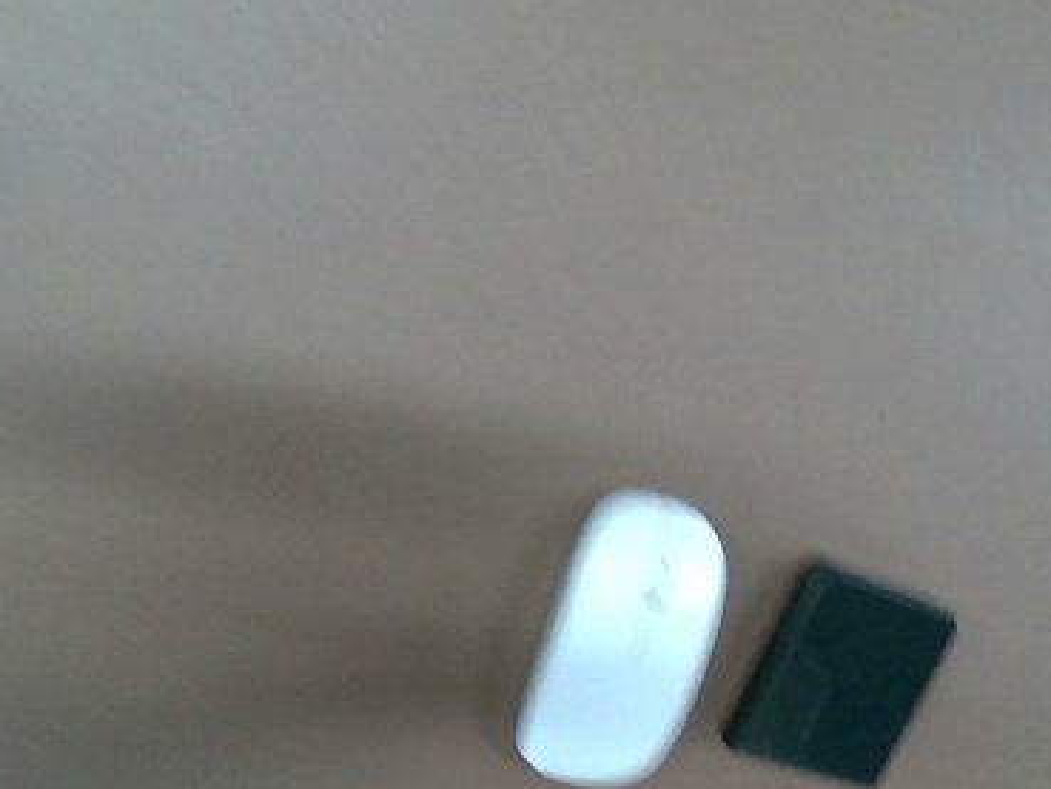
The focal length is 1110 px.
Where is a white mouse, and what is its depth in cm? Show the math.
Location: (628, 642)
Endpoints: (579, 785), (679, 500)
Size in the image = √((679 − 579)² + (785 − 500)²) = 302 px
Actual size ≈ 11.8 cm
Distance from the camera = focal length × actual size ÷ size in the image = 1110 × 11.8 ÷ 302 = 43.4 cm
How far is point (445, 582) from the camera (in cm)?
40.3
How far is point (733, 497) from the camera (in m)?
0.425
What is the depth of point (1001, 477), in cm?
45.7
